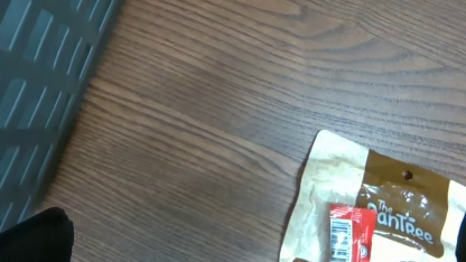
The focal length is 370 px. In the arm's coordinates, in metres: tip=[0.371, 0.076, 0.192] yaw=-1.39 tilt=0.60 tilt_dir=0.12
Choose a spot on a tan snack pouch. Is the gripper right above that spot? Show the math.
Tan snack pouch: pixel (353, 177)
Going straight down, the gripper lands at: (247, 178)
Error right in the picture ≈ 0.082 m
Error up in the picture ≈ 0.002 m
Picture right, in the arm's axes = (cos(yaw), sin(yaw)) = (cos(-1.39), sin(-1.39)) = (0.180, -0.984)
Picture up, in the arm's axes = (-sin(yaw), cos(yaw)) = (0.984, 0.180)
Move = error right × picture right + error up × picture up = 0.082 × (0.180, -0.984) + 0.002 × (0.984, 0.180) = (0.017, -0.080) m
New position = tip + move = (0.371, 0.076) + (0.017, -0.080) = (0.388, -0.004) m
Distance to move = √(0.017² + (-0.080)²) = 0.082 m
Lined up (within 0.02 m)? 0.082 ≥ 0.02, so no
